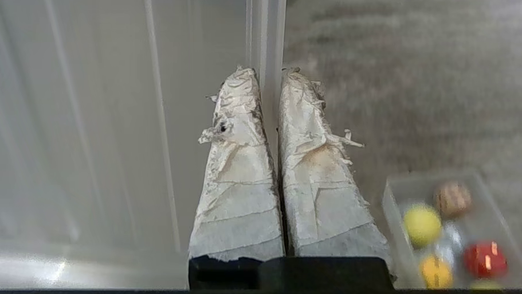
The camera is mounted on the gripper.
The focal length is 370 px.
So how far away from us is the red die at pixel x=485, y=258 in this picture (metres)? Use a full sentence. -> The distance from the camera to the red die at pixel x=485, y=258 is 0.621 m.
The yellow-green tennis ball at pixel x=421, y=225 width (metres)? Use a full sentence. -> The real-world width of the yellow-green tennis ball at pixel x=421, y=225 is close to 0.069 m.
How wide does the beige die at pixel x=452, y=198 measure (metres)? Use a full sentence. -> In reality, the beige die at pixel x=452, y=198 is 0.063 m wide.
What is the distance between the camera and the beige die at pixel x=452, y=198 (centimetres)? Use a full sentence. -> The beige die at pixel x=452, y=198 lies at roughly 68.4 cm from the camera.
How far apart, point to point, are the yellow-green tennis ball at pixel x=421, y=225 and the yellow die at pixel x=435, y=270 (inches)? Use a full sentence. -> The straight-line distance between the yellow-green tennis ball at pixel x=421, y=225 and the yellow die at pixel x=435, y=270 is 3.0 in.
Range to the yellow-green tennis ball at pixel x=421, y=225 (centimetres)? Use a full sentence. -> Measured from the camera, the yellow-green tennis ball at pixel x=421, y=225 is 65.2 cm away.
